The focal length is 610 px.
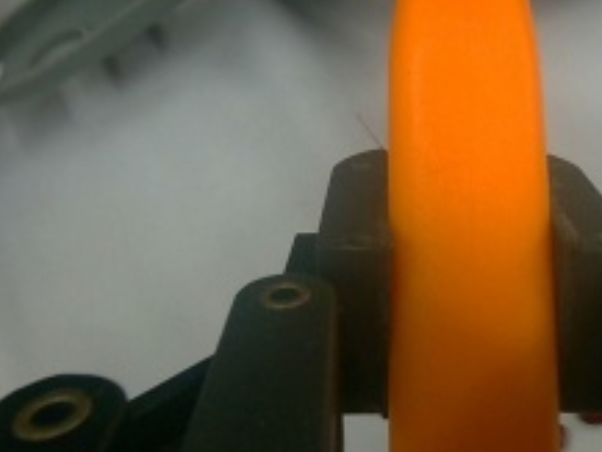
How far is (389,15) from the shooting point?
0.208 meters

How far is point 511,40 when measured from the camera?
6.9 centimetres

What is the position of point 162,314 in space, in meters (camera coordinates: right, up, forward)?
(-0.043, -0.028, 0.205)

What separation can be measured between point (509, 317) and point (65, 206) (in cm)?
19.6

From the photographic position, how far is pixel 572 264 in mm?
62

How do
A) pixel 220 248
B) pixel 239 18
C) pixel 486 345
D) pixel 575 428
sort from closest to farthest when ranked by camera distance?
1. pixel 486 345
2. pixel 575 428
3. pixel 220 248
4. pixel 239 18

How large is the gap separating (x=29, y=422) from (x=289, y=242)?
138 mm

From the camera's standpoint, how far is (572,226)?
0.065m

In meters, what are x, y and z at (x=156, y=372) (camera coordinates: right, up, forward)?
(-0.044, -0.046, 0.200)

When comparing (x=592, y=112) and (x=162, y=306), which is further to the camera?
(x=162, y=306)

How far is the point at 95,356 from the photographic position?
0.209m

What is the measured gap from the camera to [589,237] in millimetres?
62

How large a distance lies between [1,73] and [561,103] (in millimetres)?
181

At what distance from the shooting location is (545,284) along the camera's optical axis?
0.065m

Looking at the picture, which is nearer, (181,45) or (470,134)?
(470,134)

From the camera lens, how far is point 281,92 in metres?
0.213

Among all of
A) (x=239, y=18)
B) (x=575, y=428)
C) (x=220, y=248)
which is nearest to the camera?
(x=575, y=428)

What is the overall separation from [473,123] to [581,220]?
0.055ft

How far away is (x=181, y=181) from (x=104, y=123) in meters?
0.041

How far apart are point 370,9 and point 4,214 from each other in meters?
0.150

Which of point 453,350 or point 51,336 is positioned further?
point 51,336

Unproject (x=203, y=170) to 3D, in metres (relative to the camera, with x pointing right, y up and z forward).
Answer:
(-0.032, 0.019, 0.215)

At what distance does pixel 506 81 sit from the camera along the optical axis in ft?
0.224
